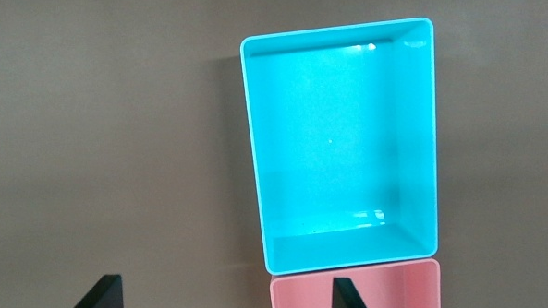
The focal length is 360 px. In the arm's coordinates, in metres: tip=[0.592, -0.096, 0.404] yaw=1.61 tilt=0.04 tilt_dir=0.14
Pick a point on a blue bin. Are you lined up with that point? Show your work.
Blue bin: at (341, 96)
Going straight down, the gripper lands at: (244, 154)
Error right in the image ≈ 0.151 m
Error up in the image ≈ 0.088 m
Image right, in the arm's axes = (cos(yaw), sin(yaw)) = (cos(1.61), sin(1.61)) = (-0.039, 0.999)
Image up, in the arm's axes = (-sin(yaw), cos(yaw)) = (-0.999, -0.039)
Move = error right × image right + error up × image up = 0.151 × (-0.039, 0.999) + 0.088 × (-0.999, -0.039) = (-0.094, 0.147) m
Target = tip + move = (0.592, -0.096) + (-0.094, 0.147) = (0.498, 0.051) m
Length of the move = √((-0.094)² + 0.147²) = 0.174 m
Lined up (within 0.02 m)? 0.174 ≥ 0.02, so no
